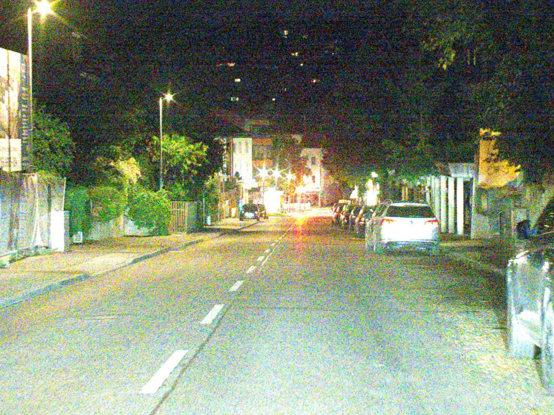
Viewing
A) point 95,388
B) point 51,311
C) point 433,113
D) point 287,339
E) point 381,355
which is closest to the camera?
point 95,388

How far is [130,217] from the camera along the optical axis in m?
59.1

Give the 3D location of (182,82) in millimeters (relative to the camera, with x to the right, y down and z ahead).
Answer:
(-4586, -6059, 73254)

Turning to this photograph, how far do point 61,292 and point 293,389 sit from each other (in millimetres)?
13341

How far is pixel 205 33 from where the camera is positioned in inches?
2859

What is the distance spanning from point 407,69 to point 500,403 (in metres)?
61.2

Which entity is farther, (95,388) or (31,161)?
(31,161)

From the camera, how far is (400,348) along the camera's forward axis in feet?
48.0

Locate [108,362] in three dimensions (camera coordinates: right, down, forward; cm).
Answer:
(-152, 139, 1362)

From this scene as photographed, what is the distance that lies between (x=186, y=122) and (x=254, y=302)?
58.9m

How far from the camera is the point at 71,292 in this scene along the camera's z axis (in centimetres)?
2434

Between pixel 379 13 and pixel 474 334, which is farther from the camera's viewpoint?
pixel 379 13

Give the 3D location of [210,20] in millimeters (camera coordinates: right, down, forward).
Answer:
(-3203, -8989, 72851)

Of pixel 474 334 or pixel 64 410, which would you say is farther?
pixel 474 334

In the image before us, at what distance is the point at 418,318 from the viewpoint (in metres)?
18.2

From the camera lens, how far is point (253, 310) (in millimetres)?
19344

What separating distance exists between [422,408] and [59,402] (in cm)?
266

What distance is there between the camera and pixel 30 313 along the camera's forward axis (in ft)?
65.2

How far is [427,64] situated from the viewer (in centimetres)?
6390

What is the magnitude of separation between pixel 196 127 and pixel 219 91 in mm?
2668

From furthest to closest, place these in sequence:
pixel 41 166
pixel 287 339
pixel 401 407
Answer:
1. pixel 41 166
2. pixel 287 339
3. pixel 401 407

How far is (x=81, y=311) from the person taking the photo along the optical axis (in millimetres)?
19949

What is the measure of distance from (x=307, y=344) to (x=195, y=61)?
2381 inches
